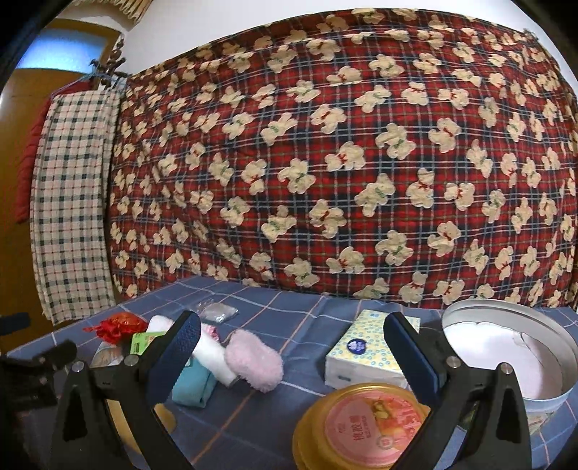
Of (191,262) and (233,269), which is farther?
(191,262)

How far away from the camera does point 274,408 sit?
187 millimetres

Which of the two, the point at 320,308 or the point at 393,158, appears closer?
the point at 393,158

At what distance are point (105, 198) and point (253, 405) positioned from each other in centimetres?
93.5

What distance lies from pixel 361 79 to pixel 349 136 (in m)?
0.160

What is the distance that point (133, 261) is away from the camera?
69.0 centimetres

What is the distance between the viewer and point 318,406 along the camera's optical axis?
143 millimetres

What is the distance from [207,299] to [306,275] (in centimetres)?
22.2

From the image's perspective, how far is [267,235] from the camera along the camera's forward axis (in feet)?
1.562

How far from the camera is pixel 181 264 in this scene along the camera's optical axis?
25.26 inches

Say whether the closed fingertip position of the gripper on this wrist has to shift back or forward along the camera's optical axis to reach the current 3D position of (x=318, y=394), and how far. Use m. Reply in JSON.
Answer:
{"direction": "forward", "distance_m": 0.079}

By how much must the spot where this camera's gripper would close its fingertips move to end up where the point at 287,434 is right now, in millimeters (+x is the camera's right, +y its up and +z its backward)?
(-5, -136, -24)

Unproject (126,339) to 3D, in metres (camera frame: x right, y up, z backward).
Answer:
(-0.230, -0.126, -0.226)

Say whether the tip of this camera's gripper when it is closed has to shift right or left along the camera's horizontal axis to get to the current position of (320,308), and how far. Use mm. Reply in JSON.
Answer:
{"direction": "right", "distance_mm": 56}

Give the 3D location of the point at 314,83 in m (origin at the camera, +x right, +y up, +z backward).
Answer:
(0.050, 0.373, -0.397)

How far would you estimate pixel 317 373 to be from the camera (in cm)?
24.3

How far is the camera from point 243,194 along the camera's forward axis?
47.5 cm

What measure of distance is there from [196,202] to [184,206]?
5.7cm

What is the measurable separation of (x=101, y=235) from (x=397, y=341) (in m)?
0.975

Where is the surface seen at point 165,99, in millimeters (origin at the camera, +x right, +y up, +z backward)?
(-418, 494, -523)

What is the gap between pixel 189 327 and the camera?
0.093m

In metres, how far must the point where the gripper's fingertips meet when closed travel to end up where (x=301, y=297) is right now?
0.352

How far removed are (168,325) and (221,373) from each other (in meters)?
0.104

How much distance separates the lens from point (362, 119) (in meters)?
0.364

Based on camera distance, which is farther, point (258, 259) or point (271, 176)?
point (258, 259)
